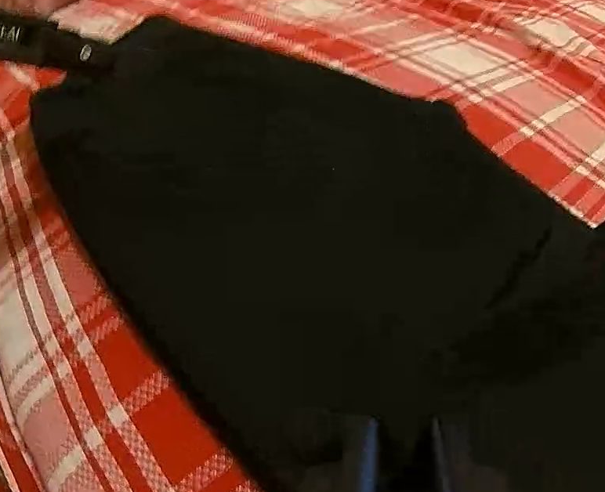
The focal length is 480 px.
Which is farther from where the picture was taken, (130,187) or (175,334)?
(130,187)

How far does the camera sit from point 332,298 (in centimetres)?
16.7

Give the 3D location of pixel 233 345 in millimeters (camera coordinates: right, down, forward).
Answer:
(-24, 33, 163)

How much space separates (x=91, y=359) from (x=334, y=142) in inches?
5.55

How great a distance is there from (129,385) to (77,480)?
0.139 ft

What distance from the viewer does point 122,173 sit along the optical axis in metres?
0.232

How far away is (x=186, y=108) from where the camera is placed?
0.256 m

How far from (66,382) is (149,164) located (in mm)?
111

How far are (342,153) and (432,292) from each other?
82 mm

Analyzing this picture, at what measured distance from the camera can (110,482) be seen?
14.6cm

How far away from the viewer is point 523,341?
13.6cm

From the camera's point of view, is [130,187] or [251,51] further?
[251,51]

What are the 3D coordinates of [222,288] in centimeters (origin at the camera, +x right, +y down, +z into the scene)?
(-3.0, 1.5, 17.9)

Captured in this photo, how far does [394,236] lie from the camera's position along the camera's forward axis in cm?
18.1

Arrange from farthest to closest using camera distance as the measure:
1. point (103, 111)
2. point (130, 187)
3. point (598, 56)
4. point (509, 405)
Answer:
point (598, 56) → point (103, 111) → point (130, 187) → point (509, 405)

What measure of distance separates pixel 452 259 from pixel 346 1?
1.139ft

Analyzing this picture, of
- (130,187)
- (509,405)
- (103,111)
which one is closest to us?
(509,405)

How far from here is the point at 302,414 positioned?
14.3cm

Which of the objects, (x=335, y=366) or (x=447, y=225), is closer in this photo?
(x=335, y=366)

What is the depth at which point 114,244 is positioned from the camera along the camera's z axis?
20.8 cm

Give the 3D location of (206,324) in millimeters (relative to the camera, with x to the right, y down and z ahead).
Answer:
(-35, 27, 170)

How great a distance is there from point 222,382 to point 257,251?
2.12 inches

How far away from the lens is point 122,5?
1.558 feet
